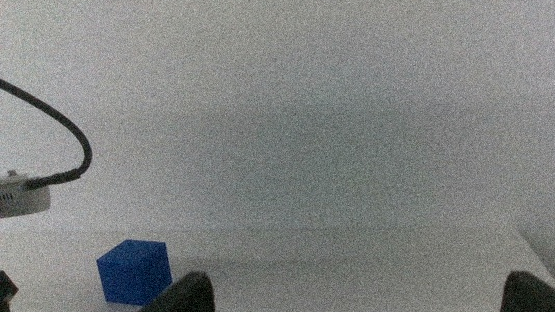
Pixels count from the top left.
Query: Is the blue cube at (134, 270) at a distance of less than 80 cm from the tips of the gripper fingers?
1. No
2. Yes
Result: 2.
